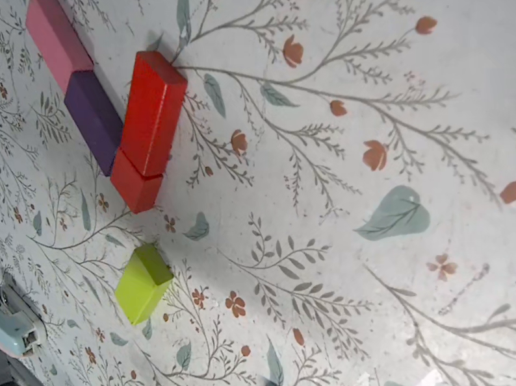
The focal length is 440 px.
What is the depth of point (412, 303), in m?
0.187
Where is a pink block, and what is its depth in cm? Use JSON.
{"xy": [64, 53], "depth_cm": 28.4}
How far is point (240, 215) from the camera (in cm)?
24.1
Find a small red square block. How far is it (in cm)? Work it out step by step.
Pixel: (138, 189)
Edge pixels: (112, 171), (155, 199)
Span in pixels = sqrt((155 - 112)^2 + (199 - 171)^2) = 51 px
True span ≈ 3.3 cm
Distance from the camera = focal length * true span / span in pixels = 440 * 3.3 / 51 = 28.5 cm
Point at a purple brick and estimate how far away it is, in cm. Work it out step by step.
Pixel: (90, 108)
Edge pixels: (72, 74), (116, 153)
Span in pixels = sqrt((116 - 72)^2 + (153 - 74)^2) = 90 px
True span ≈ 5.8 cm
Distance from the camera = focal length * true span / span in pixels = 440 * 5.8 / 90 = 28.4 cm
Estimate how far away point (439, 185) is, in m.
0.165
